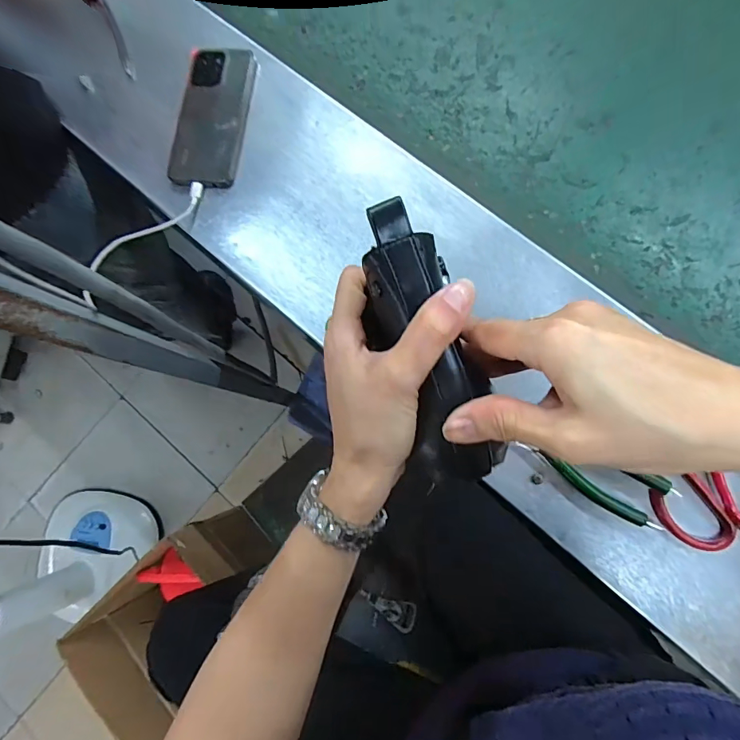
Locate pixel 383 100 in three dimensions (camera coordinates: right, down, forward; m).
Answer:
(0.017, -0.328, 0.548)

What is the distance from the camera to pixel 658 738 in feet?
0.519

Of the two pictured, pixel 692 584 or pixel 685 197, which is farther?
pixel 685 197

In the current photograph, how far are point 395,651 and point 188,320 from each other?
0.731 meters

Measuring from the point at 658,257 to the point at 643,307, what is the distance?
0.199ft

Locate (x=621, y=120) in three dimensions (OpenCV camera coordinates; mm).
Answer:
(288, -286, 515)

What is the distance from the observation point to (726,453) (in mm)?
169

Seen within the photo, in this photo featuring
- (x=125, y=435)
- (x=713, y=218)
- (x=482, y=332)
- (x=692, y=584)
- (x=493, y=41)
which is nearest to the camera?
(x=482, y=332)

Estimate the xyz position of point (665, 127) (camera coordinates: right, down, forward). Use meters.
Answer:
(0.331, -0.271, 0.505)

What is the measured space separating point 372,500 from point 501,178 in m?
0.428

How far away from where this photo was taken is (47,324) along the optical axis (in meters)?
0.333

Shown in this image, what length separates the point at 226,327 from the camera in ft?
4.201

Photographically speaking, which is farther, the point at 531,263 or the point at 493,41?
the point at 493,41

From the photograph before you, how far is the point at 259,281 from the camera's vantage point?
0.504m

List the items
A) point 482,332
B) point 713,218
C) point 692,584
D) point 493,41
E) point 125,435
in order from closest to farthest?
1. point 482,332
2. point 692,584
3. point 713,218
4. point 493,41
5. point 125,435

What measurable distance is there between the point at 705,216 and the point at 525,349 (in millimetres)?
448

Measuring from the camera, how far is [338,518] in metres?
0.242

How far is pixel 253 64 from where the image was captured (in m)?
0.537

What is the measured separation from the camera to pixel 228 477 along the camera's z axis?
127.6 centimetres

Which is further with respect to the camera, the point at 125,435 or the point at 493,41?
the point at 125,435

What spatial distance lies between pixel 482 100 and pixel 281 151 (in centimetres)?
24.8

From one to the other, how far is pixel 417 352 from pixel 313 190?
36.8 centimetres

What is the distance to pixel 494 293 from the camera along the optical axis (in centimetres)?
48.1
